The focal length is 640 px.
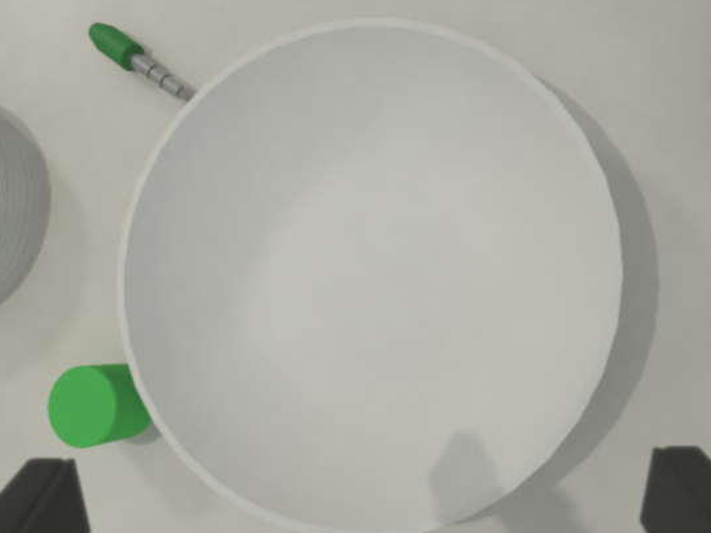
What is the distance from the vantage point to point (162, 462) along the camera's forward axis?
9.91 inches

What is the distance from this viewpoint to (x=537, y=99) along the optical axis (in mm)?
198

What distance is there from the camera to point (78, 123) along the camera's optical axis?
0.920ft

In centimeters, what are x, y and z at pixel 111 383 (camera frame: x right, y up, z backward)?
(-8.8, -4.2, -23.2)

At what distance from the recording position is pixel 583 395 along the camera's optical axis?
0.601 ft

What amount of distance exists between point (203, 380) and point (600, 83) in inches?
6.89

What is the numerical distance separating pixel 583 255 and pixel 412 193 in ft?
0.21

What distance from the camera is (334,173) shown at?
0.24 meters

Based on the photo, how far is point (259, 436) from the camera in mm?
226

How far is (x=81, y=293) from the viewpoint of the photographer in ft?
0.89

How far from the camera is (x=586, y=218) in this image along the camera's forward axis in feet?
0.64

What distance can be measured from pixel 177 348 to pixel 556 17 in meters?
0.18

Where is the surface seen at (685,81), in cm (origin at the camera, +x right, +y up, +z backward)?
(11.1, 6.2, -21.5)

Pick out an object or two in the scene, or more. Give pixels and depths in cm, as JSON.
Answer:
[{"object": "cylinder", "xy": [96, 405], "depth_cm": 23.2}, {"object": "bowl", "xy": [368, 279], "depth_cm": 23.3}, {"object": "plug", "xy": [132, 57], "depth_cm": 26.5}]
